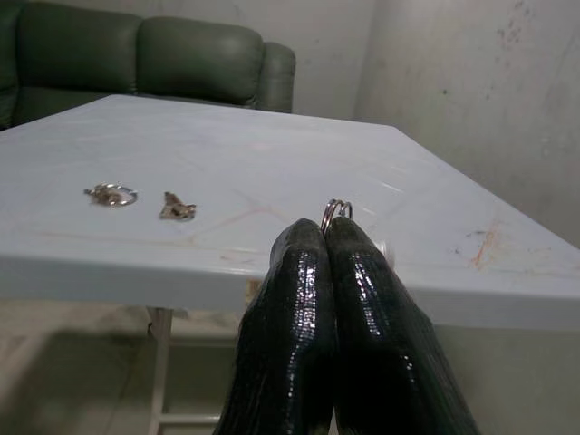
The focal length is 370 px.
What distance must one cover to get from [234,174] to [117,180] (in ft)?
0.475

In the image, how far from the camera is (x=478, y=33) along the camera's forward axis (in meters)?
0.900

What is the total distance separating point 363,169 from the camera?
61.0cm

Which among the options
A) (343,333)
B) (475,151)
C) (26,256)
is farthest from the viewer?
(475,151)

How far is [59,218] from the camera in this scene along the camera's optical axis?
1.057 ft

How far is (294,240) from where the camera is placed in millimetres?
81

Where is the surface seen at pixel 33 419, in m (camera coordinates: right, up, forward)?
(-0.598, -0.479, 0.859)

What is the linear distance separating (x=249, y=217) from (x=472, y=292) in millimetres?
216

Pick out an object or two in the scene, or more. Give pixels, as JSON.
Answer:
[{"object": "metal key ring", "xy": [336, 214]}]

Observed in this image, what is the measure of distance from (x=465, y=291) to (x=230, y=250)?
202 millimetres

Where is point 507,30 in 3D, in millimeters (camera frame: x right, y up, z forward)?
(472, 399, 809)

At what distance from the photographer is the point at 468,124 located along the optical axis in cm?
89.9

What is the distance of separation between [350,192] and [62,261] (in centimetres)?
34.1

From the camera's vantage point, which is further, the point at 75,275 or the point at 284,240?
the point at 75,275

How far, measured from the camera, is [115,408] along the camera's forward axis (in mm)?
912

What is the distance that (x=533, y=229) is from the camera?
461 mm

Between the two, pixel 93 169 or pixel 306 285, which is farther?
pixel 93 169

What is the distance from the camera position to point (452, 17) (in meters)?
1.018
